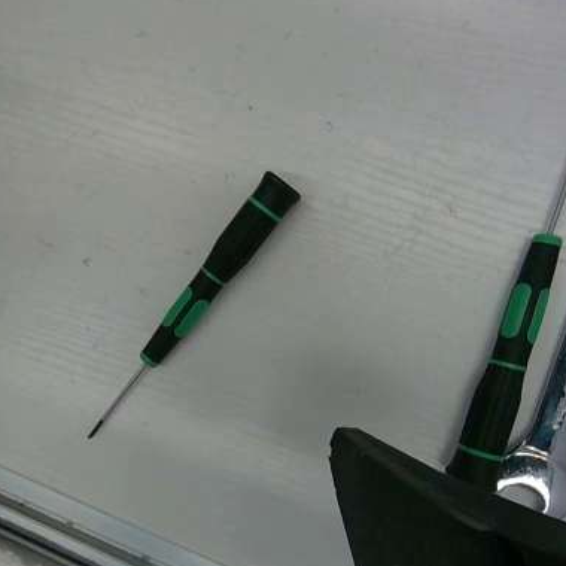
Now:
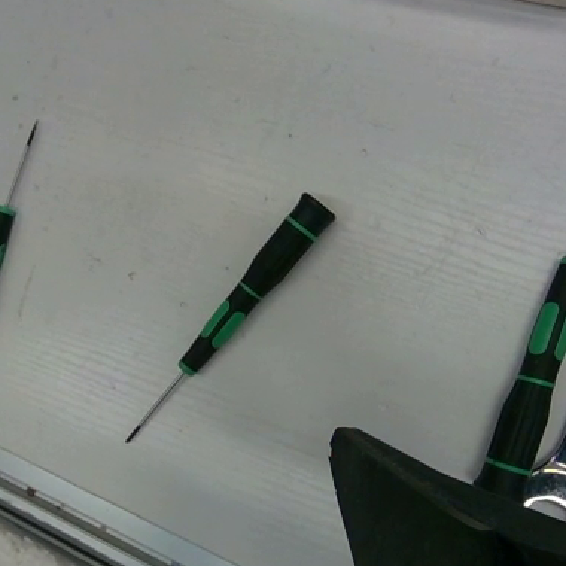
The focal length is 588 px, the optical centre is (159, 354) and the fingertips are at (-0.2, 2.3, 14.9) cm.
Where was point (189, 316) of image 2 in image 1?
[150, 304]
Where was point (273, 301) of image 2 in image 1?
[237, 286]
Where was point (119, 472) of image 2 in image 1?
[82, 468]
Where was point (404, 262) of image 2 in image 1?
[372, 243]
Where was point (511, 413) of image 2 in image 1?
[484, 398]
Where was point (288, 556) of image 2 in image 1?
[260, 547]
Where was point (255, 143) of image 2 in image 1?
[213, 117]
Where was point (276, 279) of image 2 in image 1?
[239, 264]
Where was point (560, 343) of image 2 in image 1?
[533, 325]
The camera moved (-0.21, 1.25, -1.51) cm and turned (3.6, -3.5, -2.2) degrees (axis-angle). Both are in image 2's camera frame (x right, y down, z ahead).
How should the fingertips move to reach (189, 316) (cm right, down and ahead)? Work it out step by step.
Match in image 1: (150, 304)
Lens distortion: small
With the camera's turn undone = (150, 304) rotated by (-3.6, 3.5, 2.2) degrees = (187, 341)
Shift in y = 341 − 316 = 25 px
Pixels from centre = 341 − 354 = -13 px
Depth = (focal length × move down − pixels from centre × move ahead) / shift = (588 × 1.25 − (-13) × (-1.51)) / 25 = (735 − 19.63) / 25 = 715.37 / 25 = 28.6 cm
Right of the camera = (x − centre x) × depth / focal length = (189 − 159) × 28.6 / 588 = 1.5 cm
Down from the camera = (y − centre y) × depth / focal length = (316 − 354) × 28.6 / 588 = -1.8 cm
From the fingertips = (right, down, depth) − fingertips = (1.5, -1.8, 28.6) − (-0.2, 2.3, 14.9) = (1.7, -4.1, 13.7) cm
Is that point where the fingertips would close? no
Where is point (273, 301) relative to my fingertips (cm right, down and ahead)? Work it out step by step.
Match in image 1: (237, 286)
Lens distortion: small
With the camera's turn undone = (237, 286) rotated by (-3.6, 3.5, 2.2) degrees = (275, 326)
Shift in y = 326 − 301 = 25 px
Pixels from centre = 326 − 354 = -28 px
Depth = (focal length × move down − pixels from centre × move ahead) / shift = (588 × 1.25 − (-28) × (-1.51)) / 25 = (735 − 42.28) / 25 = 692.72 / 25 = 27.7 cm
Right of the camera = (x − centre x) × depth / focal length = (273 − 159) × 27.7 / 588 = 5.4 cm
Down from the camera = (y − centre y) × depth / focal length = (301 − 354) × 27.7 / 588 = -2.5 cm
From the fingertips = (right, down, depth) − fingertips = (5.4, -2.5, 27.7) − (-0.2, 2.3, 14.9) = (5.6, -4.8, 12.8) cm
Is that point where the fingertips would close? no
